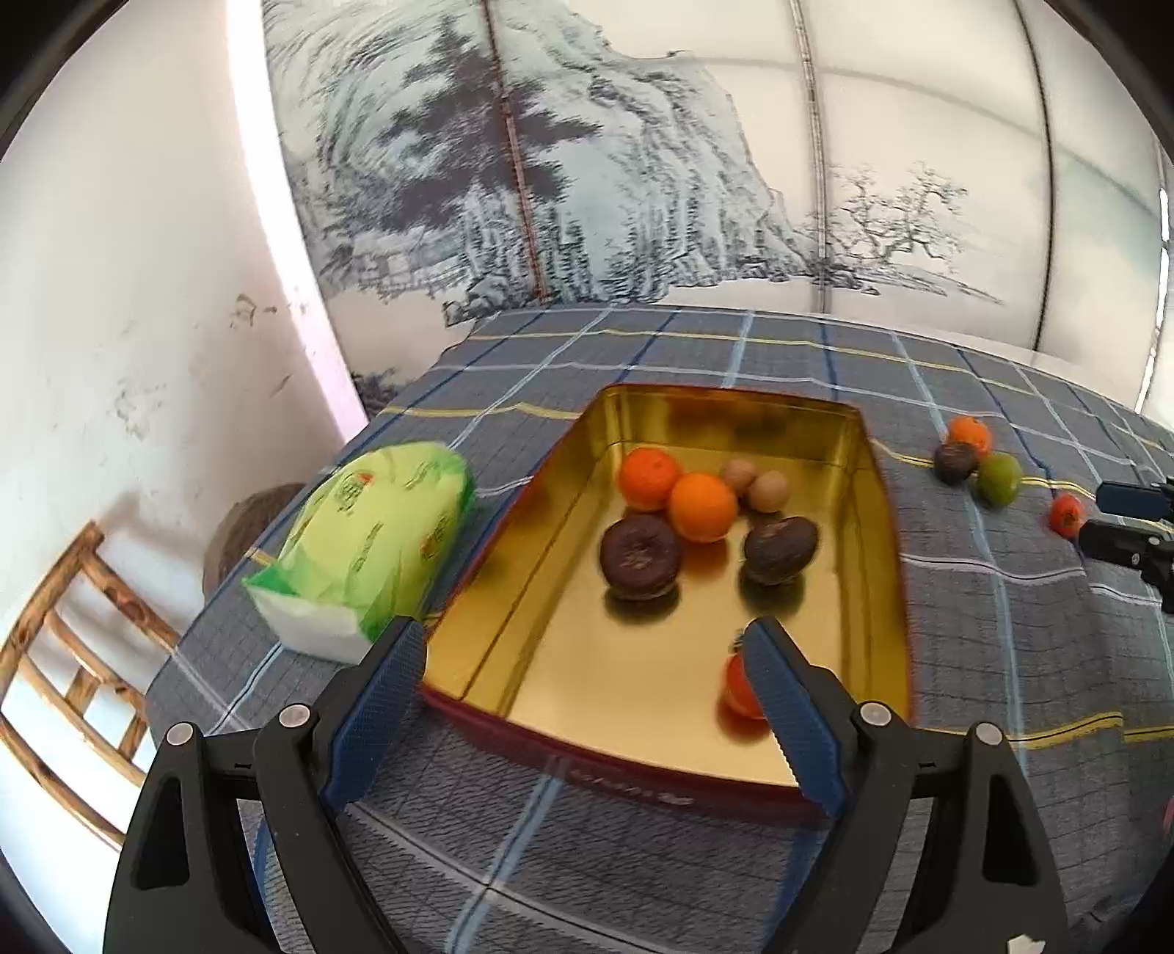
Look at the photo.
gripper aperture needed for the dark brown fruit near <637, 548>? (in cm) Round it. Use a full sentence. A gripper closing on the dark brown fruit near <637, 548> needs an opening of about 4 cm.
